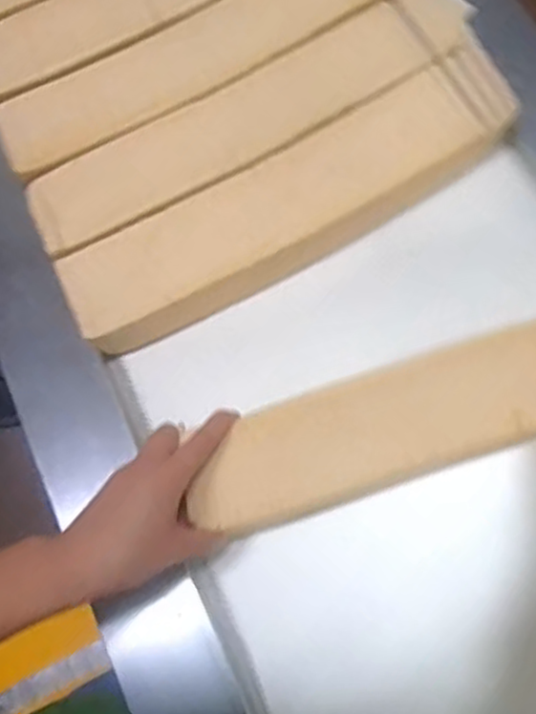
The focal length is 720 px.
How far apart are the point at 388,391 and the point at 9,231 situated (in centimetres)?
35.9

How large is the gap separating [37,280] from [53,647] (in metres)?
0.984

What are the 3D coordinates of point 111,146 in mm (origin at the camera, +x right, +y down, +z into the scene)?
(-130, -177, 600)

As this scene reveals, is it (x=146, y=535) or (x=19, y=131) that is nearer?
(x=146, y=535)

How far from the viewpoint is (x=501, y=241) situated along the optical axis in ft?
2.088

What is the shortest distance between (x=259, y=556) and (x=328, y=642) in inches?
3.08

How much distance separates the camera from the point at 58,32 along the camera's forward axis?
63.6 centimetres

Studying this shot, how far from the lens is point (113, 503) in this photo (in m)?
0.461

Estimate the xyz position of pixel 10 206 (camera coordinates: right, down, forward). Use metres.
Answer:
(-0.225, -0.133, 0.636)

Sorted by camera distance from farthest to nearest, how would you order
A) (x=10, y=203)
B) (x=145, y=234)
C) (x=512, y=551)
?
(x=10, y=203) > (x=145, y=234) > (x=512, y=551)

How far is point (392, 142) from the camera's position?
564 millimetres

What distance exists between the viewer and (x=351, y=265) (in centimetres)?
61.7

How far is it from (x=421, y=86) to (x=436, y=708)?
47.0 centimetres

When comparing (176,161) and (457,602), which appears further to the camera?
(176,161)

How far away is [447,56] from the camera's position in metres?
0.578

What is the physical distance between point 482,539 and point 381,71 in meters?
0.379

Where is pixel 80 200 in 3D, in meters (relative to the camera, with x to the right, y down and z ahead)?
(-0.152, -0.128, 0.588)

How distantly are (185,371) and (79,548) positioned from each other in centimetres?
21.9

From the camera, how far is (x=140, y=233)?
57.5 cm

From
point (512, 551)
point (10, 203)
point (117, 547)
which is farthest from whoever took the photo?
point (10, 203)

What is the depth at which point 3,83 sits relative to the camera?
2.050 feet

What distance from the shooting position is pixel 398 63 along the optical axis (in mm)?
579

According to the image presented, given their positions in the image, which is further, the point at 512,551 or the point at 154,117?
the point at 154,117
